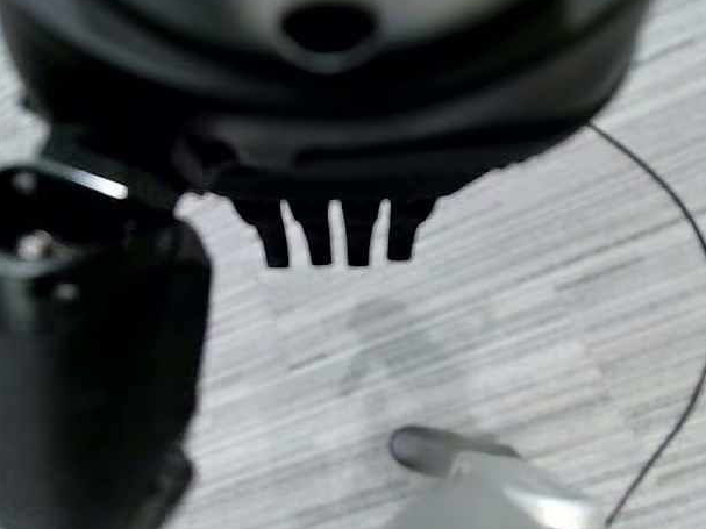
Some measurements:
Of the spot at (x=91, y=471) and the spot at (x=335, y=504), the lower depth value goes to the spot at (x=91, y=471).
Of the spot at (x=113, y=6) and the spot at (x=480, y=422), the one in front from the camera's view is the spot at (x=113, y=6).
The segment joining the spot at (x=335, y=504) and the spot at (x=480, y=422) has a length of 28.8 cm.
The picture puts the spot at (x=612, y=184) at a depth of 56.7 cm.
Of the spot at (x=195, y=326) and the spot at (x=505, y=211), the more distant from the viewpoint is the spot at (x=505, y=211).
